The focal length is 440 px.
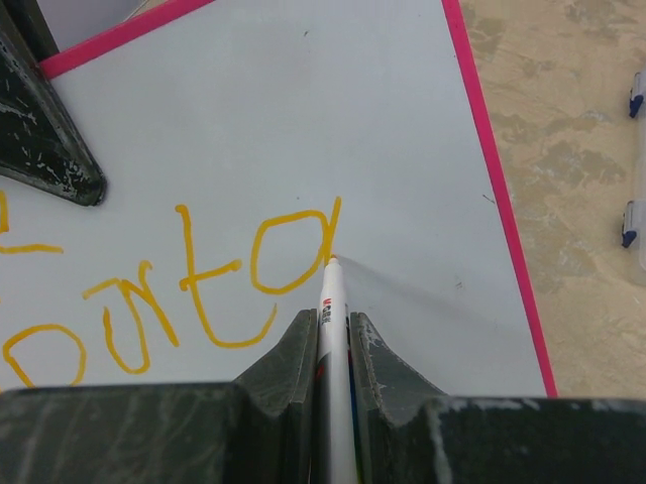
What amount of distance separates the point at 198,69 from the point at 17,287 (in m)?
0.115

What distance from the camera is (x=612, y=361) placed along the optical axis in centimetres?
27.7

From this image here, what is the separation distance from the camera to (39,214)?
172 mm

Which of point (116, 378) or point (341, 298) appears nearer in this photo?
point (341, 298)

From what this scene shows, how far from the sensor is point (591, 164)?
0.337m

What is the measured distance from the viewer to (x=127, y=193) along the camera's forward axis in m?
0.172

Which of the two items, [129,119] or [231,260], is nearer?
[129,119]

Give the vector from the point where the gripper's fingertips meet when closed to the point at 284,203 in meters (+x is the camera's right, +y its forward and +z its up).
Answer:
(-0.020, 0.031, 0.044)

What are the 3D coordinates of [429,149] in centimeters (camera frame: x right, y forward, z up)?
(4.3, 17.6, 3.7)

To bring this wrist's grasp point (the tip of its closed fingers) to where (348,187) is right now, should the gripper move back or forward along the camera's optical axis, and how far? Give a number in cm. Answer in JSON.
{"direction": "forward", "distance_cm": 3.1}

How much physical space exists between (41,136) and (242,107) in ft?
0.225

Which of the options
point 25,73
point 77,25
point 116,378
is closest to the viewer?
point 25,73

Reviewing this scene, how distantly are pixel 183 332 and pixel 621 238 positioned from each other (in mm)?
304

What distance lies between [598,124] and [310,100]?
0.300 m

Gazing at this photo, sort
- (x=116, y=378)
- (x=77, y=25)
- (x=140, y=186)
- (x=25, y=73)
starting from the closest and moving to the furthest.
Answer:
(x=25, y=73)
(x=140, y=186)
(x=116, y=378)
(x=77, y=25)

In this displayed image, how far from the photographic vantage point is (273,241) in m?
0.185

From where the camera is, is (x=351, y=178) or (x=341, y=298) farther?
(x=351, y=178)

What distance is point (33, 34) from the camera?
152 mm

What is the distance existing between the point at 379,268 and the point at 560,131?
259 millimetres

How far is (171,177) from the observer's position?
6.74 inches

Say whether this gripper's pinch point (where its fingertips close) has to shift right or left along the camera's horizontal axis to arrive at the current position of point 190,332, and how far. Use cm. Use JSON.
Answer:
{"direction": "left", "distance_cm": 6.4}

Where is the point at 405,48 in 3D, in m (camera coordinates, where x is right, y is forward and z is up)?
(0.031, 0.161, 0.071)

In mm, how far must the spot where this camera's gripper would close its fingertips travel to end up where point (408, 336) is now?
73

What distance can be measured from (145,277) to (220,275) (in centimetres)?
3.0

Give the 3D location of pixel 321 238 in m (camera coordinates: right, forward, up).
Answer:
(0.000, 0.186, 0.001)

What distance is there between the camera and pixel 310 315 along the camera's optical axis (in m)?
0.137

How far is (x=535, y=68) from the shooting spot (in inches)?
15.30
